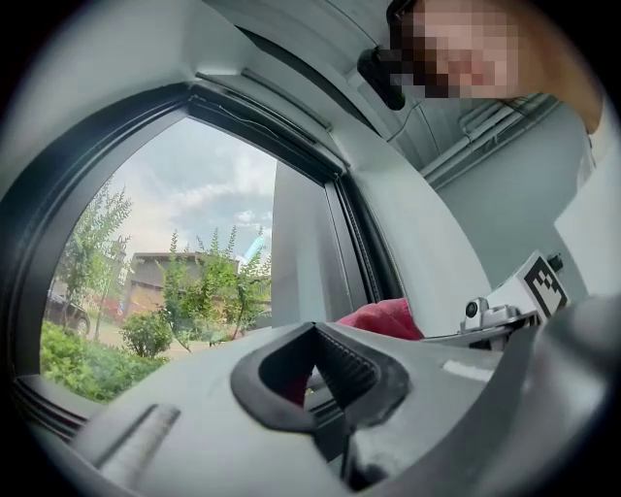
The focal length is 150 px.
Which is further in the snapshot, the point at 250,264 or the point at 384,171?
the point at 250,264

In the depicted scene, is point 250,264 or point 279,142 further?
point 250,264

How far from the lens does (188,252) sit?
1.779 metres

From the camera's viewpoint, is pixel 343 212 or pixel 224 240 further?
pixel 224 240

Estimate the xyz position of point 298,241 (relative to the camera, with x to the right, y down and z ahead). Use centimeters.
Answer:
(-8.7, -4.6, 90.9)

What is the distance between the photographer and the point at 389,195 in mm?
476

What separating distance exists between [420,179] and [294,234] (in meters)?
0.769

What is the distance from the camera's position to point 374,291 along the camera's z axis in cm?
37.4

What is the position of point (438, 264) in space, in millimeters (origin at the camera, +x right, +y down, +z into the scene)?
(332, 42, 316)

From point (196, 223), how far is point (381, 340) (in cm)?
256.1

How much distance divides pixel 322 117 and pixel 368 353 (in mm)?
1329

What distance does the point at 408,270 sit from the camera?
37.5cm

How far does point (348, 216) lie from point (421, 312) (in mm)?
378

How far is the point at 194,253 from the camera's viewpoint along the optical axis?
1.836 meters

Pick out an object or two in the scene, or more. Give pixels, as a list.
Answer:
- glass (166, 261)
- cloth (383, 318)

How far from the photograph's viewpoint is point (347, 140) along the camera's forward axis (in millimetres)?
741

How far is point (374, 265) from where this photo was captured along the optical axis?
0.416 metres

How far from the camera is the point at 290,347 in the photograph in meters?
0.081
